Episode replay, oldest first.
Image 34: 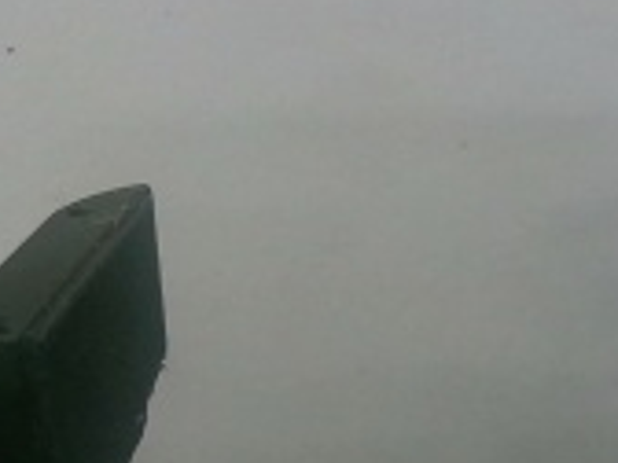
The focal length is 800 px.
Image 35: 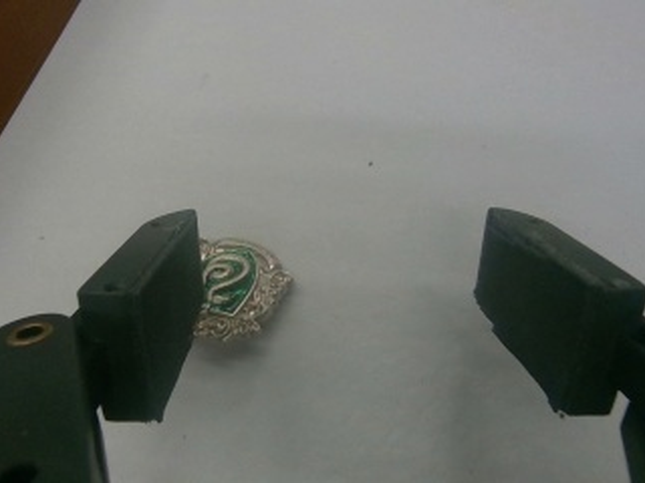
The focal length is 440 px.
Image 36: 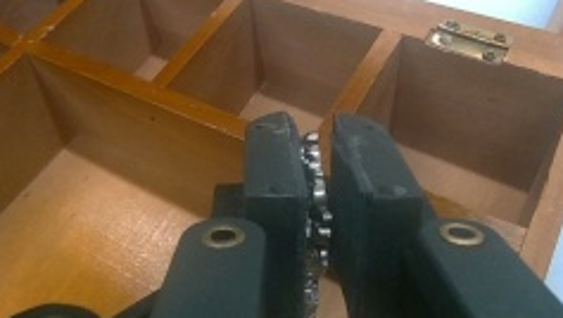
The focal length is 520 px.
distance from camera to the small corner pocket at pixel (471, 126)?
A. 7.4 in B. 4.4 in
A
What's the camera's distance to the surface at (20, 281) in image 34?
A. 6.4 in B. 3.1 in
B
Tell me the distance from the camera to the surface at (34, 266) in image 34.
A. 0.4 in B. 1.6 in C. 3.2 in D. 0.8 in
C
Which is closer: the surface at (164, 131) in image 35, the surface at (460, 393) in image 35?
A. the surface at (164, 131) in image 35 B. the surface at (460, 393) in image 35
B
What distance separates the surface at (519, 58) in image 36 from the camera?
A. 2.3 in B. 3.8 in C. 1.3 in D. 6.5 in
D
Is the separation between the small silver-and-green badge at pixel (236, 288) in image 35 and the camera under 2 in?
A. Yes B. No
B
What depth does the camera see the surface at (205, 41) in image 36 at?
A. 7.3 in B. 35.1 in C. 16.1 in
A
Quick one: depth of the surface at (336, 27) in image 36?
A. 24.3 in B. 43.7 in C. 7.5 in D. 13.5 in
C
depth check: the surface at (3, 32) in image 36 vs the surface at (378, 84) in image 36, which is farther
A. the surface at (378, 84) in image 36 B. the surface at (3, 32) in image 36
B
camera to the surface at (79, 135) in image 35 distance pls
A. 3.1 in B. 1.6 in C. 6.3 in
C
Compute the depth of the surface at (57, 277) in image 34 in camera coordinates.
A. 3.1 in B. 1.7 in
A
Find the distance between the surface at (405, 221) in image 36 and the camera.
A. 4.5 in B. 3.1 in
B
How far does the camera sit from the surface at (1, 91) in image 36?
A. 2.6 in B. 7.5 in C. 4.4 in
B
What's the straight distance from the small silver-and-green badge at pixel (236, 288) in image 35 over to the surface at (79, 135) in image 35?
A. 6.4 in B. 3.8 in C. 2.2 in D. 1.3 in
B
